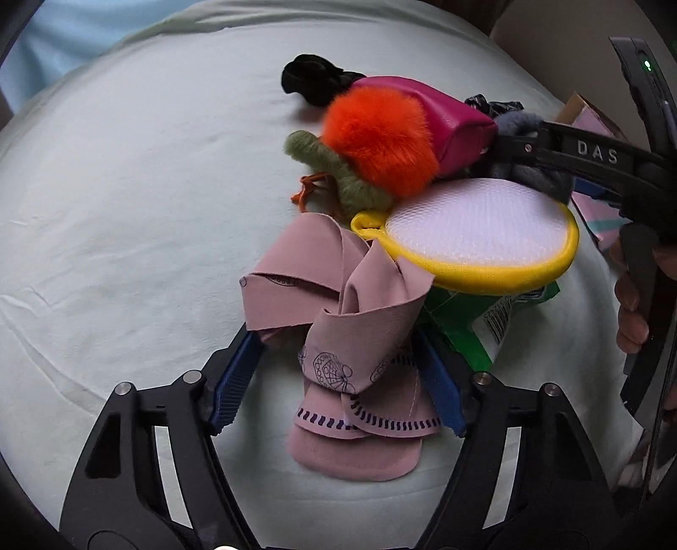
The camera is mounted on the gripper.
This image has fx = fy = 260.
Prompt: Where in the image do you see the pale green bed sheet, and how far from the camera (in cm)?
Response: (127, 191), 13 cm

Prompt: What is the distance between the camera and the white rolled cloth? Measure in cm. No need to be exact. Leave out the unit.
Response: white rolled cloth not found

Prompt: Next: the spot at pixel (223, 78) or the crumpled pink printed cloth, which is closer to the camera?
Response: crumpled pink printed cloth

